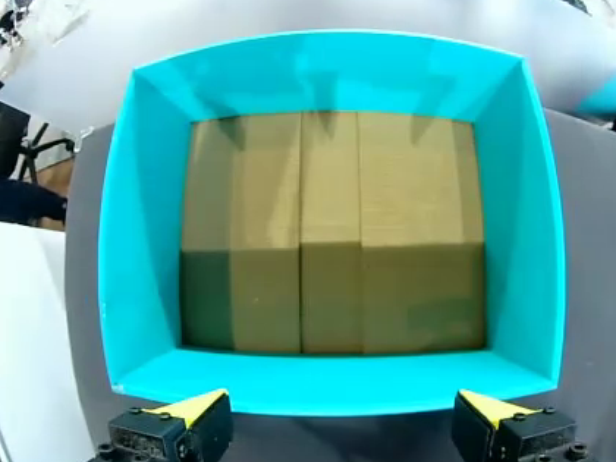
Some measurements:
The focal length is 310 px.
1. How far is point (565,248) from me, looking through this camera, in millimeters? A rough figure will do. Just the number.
306
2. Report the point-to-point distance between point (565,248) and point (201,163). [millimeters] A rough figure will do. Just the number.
481
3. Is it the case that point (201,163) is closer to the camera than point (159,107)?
no
